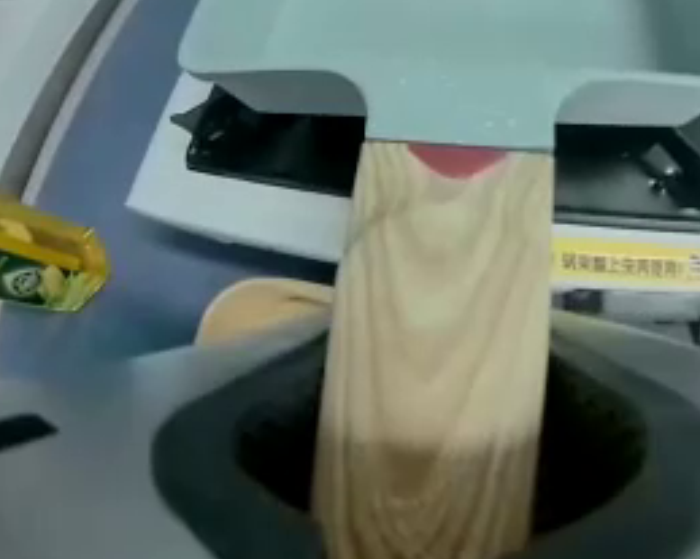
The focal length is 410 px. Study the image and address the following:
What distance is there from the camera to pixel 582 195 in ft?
0.416

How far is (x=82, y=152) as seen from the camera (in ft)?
0.959

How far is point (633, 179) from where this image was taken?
121 mm

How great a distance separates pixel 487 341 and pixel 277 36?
124mm

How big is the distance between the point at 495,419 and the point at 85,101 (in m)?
0.363

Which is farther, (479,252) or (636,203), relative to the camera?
(636,203)

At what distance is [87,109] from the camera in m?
0.296

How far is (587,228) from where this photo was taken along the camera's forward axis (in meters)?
0.127

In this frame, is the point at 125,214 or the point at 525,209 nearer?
the point at 525,209

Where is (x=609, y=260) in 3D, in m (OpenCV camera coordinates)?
(0.086, -0.001, 0.124)

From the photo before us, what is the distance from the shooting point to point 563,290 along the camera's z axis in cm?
13.1

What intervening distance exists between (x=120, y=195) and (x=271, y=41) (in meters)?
0.195

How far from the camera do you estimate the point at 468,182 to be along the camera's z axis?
0.086 meters

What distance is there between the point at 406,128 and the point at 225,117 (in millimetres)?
101

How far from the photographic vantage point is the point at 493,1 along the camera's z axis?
0.371 ft

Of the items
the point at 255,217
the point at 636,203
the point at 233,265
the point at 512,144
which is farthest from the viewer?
the point at 233,265

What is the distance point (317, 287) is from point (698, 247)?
0.530 feet

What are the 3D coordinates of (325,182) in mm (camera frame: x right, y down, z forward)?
(-10, -35, 153)

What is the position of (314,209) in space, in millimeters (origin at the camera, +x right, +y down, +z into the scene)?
(-13, -25, 156)

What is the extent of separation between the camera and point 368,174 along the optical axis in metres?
0.092

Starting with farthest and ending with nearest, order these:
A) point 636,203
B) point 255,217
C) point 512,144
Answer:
1. point 255,217
2. point 636,203
3. point 512,144

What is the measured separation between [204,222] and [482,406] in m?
0.127

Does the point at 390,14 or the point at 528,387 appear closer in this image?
the point at 528,387
